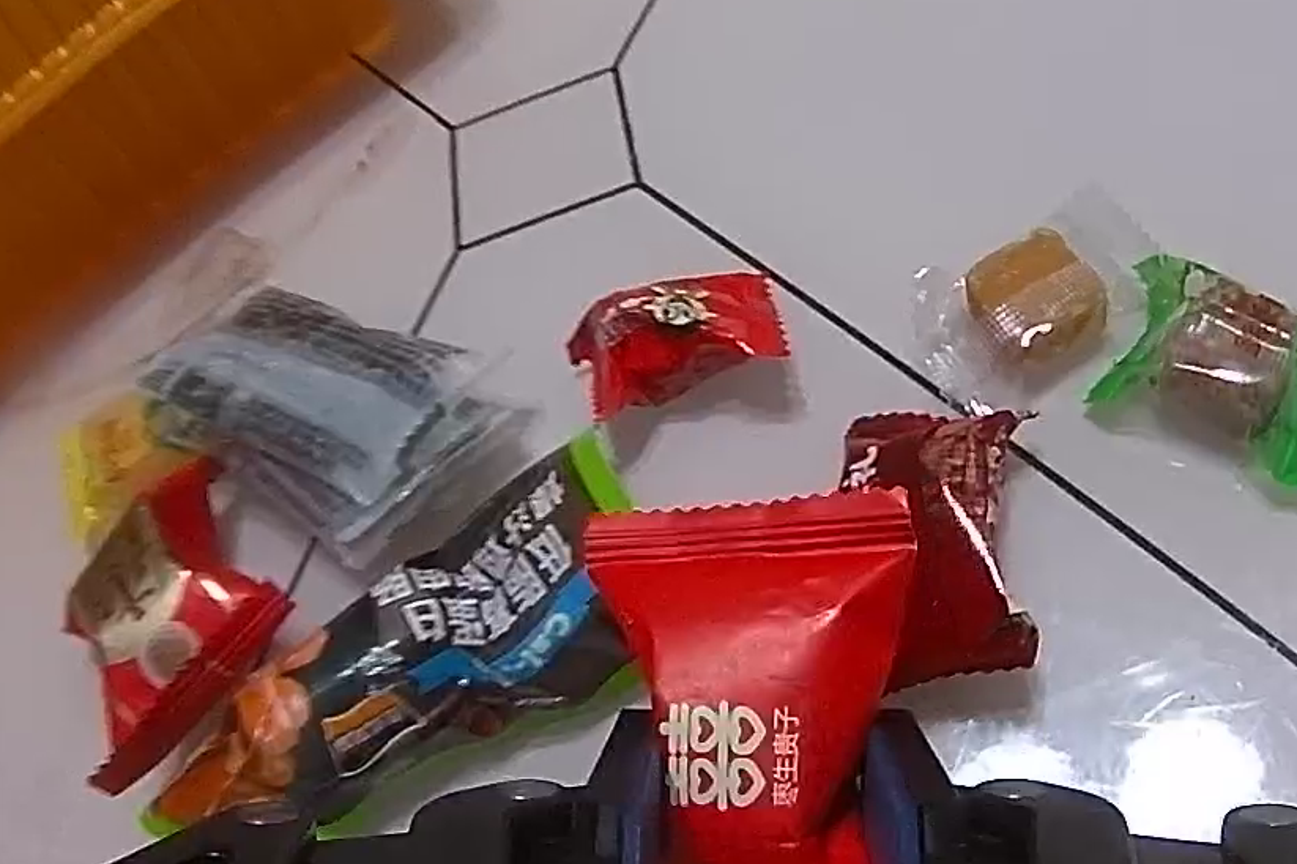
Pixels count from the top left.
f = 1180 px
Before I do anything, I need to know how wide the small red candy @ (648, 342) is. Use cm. 2 centimetres.
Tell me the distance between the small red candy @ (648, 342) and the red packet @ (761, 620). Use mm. 86 millimetres.
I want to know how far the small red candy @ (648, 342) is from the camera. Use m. 0.21 metres.
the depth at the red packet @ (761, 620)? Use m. 0.14 metres.
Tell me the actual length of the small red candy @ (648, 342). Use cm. 4 centimetres.
